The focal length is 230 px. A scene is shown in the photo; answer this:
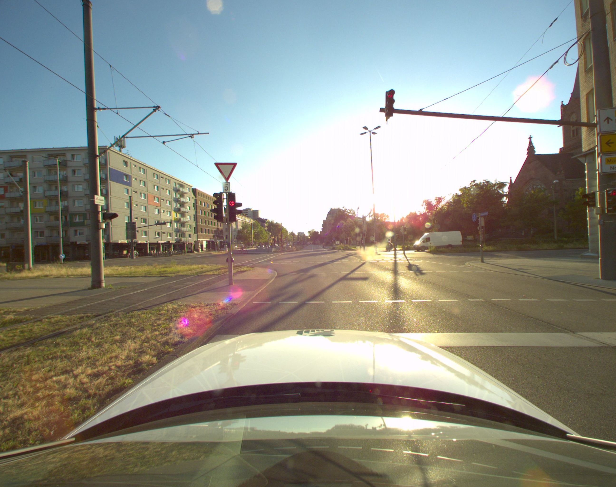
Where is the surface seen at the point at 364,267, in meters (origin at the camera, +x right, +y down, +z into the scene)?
(3.17, 1.51, 13.84)

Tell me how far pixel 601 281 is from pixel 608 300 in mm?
3604

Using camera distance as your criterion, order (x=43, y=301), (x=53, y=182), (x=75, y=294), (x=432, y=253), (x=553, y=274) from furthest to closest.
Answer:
(x=53, y=182) → (x=432, y=253) → (x=553, y=274) → (x=75, y=294) → (x=43, y=301)

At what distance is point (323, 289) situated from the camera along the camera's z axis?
758 centimetres

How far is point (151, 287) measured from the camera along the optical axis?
8916 mm

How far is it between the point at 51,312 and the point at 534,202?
5948 centimetres

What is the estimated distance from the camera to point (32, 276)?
42.8ft

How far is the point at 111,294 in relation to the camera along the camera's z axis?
7.96 m

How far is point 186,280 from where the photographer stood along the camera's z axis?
10588 millimetres

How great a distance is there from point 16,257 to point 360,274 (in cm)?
6728

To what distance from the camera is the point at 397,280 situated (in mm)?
9231

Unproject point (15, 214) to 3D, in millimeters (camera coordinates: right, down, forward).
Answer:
(-54680, -5075, 42518)

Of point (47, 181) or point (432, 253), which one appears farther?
point (47, 181)

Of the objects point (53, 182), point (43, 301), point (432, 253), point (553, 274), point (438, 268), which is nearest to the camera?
point (43, 301)

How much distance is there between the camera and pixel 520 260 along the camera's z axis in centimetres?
1635

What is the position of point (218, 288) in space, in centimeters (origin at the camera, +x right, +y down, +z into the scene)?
(-334, 162, 818)

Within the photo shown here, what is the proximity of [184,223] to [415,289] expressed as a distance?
72.9 m

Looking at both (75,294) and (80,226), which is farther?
(80,226)

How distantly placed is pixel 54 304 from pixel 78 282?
476 cm

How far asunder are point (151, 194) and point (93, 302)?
58.8m

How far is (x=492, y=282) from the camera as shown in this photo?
8.46 meters

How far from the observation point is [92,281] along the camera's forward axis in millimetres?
10622
